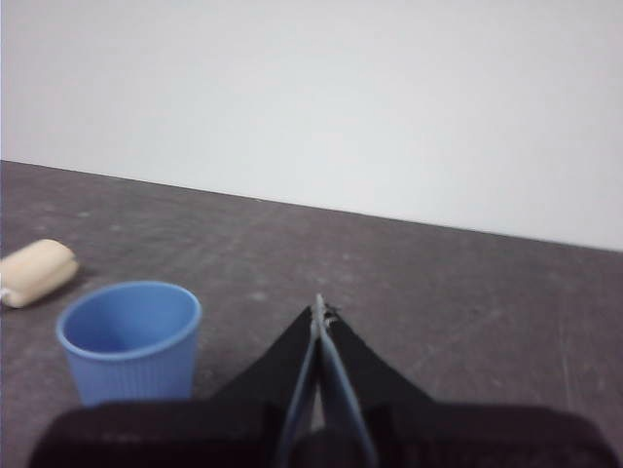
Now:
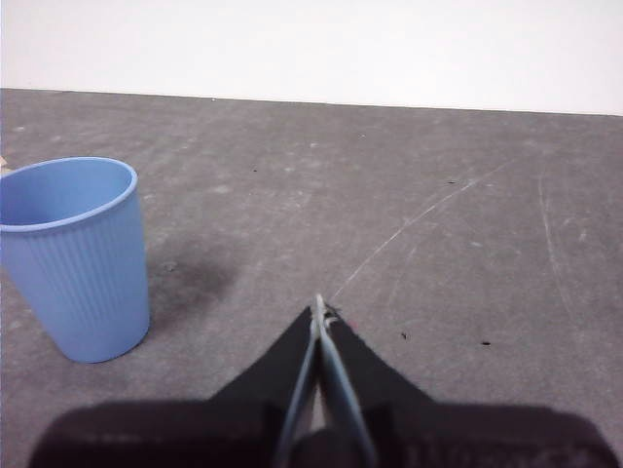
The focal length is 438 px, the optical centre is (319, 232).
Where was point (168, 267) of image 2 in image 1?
[205, 376]
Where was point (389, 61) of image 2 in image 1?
[422, 183]
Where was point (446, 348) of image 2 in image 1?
out of view
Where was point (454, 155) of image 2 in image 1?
[478, 281]
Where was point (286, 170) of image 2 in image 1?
[320, 281]
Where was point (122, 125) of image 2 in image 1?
[175, 219]
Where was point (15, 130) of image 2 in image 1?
[79, 215]
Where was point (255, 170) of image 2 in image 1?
[291, 278]
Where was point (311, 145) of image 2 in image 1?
[345, 257]
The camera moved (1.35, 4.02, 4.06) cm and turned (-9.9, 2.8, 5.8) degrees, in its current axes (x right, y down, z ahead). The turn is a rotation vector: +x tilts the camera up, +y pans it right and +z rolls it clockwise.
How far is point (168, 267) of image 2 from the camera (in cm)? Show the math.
Match in image 1: (205, 376)
Lens distortion: small
With the camera's turn undone = (205, 376) rotated by (9.9, -2.8, -5.8) degrees = (198, 309)
Parallax in y = 309 - 267 = 42 px
Pixels from centre = 309 - 232 = 77 px
Depth = (focal length × move down - pixels from centre × move ahead) / parallax = (438 × 4.02 - 77 × 4.06) / 42 = (1760.76 - 312.62) / 42 = 1448.14 / 42 = 34.5 cm
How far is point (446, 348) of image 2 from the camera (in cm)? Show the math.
Match in image 1: out of view, so can't triangulate
Estimated depth ≈ 28.4 cm
